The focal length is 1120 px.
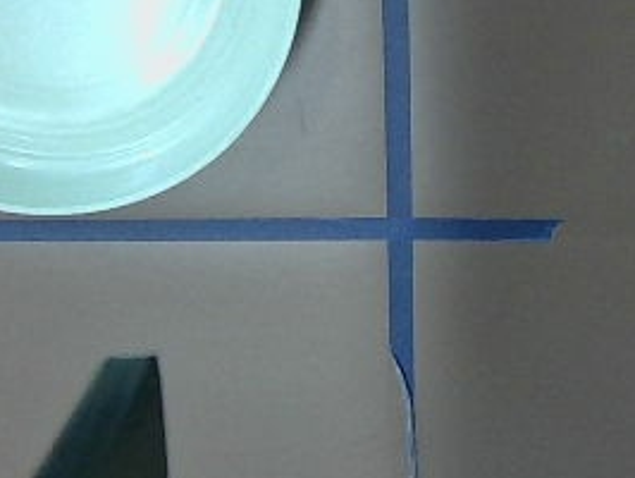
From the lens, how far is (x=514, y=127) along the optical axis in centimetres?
41.9

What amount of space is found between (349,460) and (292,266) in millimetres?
100

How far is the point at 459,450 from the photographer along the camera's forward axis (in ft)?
1.628

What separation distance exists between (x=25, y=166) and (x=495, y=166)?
0.585 feet

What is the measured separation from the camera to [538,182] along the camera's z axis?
42.9 cm

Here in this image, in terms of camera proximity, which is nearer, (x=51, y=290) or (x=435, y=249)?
(x=435, y=249)

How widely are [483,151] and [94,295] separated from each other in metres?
0.172

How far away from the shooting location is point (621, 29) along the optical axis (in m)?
0.395

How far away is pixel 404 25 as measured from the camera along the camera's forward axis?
0.403 metres

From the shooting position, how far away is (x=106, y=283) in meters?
0.473

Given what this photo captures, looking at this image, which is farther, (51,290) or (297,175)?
(51,290)

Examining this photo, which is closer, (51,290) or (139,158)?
(139,158)

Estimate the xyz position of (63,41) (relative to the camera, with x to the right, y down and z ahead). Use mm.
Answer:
(-93, -73, 414)

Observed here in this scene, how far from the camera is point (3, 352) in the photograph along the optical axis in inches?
19.51

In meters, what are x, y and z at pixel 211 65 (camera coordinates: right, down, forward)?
(-0.038, -0.063, 0.405)

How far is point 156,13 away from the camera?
1.326 ft

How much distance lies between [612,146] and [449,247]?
76 mm

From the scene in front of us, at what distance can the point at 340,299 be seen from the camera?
18.30 inches

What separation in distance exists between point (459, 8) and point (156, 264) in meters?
0.164

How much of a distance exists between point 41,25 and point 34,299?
124 millimetres

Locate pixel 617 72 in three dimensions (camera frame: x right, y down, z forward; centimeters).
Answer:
(11.1, -6.1, 40.3)
